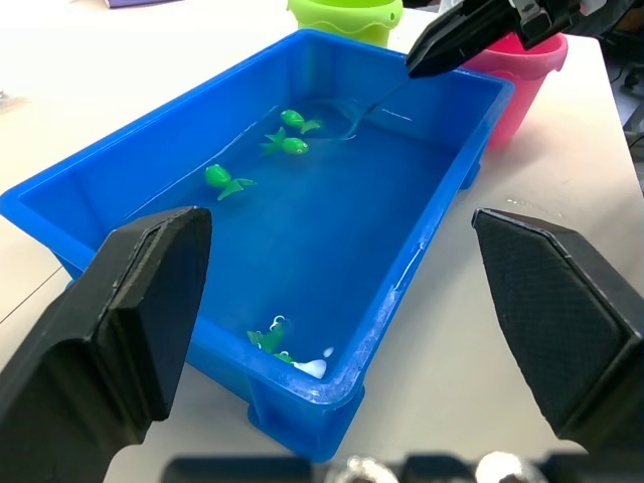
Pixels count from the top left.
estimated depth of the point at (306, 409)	14.3 cm
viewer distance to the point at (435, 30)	26.7 cm
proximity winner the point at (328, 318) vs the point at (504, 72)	the point at (328, 318)
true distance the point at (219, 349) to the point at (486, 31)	24.8 cm
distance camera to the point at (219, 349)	14.2 cm
